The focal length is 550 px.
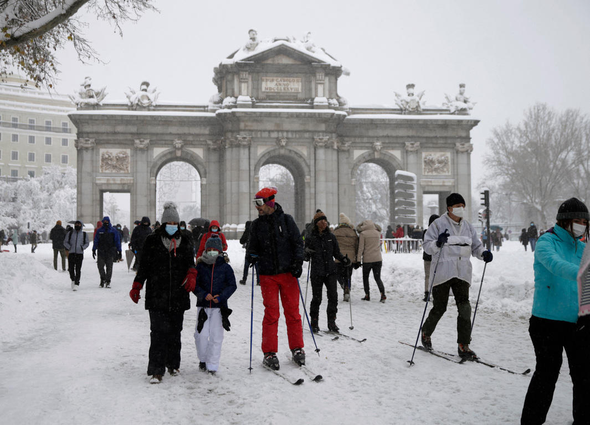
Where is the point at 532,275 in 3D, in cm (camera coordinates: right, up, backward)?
(610, -161, -1419)

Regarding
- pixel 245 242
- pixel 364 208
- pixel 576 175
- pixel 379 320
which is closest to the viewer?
pixel 379 320

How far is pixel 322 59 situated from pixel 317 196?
8931 millimetres

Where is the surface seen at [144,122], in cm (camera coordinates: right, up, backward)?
(-1010, 606, -3719)

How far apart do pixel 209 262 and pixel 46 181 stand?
7085 cm

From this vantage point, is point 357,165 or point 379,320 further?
point 357,165

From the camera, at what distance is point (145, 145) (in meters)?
37.0

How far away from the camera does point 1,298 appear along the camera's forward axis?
10508 mm

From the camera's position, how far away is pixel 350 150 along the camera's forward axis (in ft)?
127

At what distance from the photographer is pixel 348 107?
38.6 m

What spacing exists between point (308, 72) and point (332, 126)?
3.89m

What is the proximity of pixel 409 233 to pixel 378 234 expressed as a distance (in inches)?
723

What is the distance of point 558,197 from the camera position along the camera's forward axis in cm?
5522

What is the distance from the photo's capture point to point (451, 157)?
3938 cm

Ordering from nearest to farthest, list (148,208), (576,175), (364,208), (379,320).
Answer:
(379,320) → (148,208) → (576,175) → (364,208)

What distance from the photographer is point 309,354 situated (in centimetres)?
702

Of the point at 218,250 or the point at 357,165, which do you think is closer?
the point at 218,250

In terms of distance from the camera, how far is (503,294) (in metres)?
12.2

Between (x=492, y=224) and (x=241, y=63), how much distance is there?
52146 millimetres

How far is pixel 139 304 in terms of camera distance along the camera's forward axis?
11.5 meters

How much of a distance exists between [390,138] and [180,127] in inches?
572

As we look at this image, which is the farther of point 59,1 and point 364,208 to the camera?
point 364,208

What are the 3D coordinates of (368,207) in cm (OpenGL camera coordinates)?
(847, 60, -6353)
